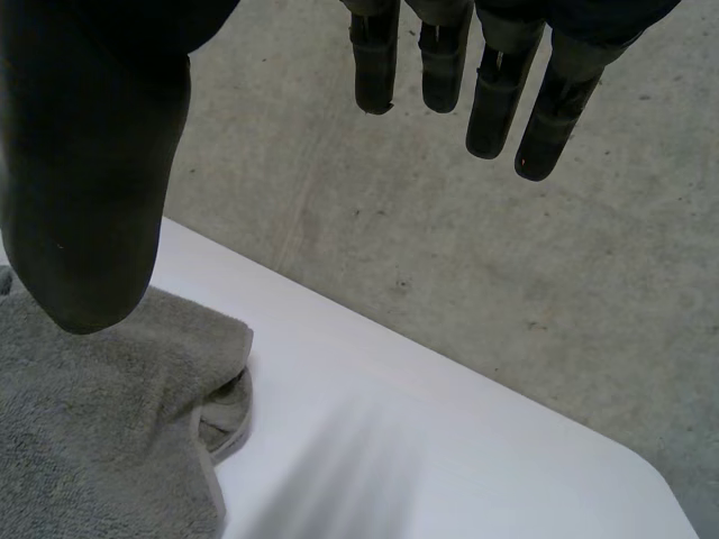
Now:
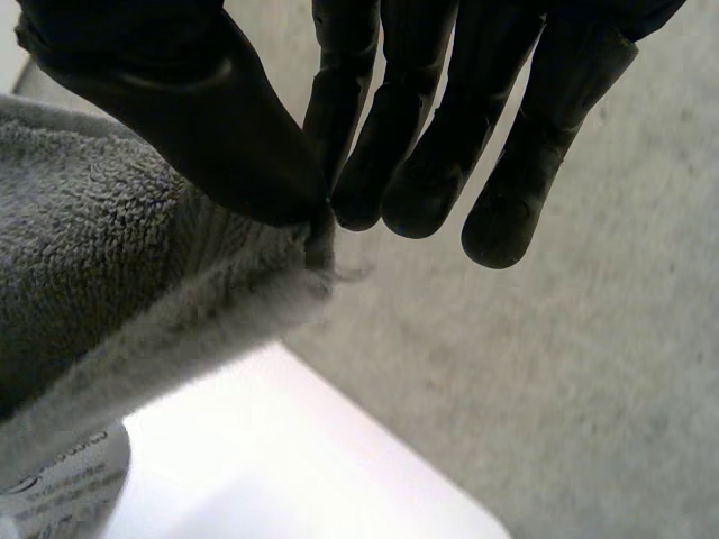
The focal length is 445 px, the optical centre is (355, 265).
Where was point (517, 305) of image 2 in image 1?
[616, 219]
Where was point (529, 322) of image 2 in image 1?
[634, 234]
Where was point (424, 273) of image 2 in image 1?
[501, 207]
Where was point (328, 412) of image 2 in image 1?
[431, 375]
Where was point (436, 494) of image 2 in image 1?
[564, 437]
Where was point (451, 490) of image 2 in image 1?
[577, 429]
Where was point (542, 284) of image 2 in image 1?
[641, 189]
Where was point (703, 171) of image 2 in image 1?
out of view
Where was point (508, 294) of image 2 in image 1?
[603, 209]
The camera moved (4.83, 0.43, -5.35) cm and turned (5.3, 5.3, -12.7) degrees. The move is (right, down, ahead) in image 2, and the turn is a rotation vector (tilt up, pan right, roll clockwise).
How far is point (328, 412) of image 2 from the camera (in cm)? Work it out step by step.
Same point in image 1: (431, 375)
Lens distortion: small
With the camera's turn undone = (431, 375) rotated by (-5.3, -5.3, 12.7) degrees = (360, 428)
Disparity in x = 360 - 328 = 32 px
Pixels from centre = 360 - 355 = 5 px
Depth = (focal length · move right - pixels from centre · move ahead) / disparity = (445 · 4.83 - 5 · (-5.35)) / 32 = (2149.35 - (-26.75)) / 32 = 2176.1 / 32 = 68.0 cm
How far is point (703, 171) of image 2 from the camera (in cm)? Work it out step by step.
Same point in image 1: out of view, so can't triangulate
Estimated depth ≈ 61.4 cm
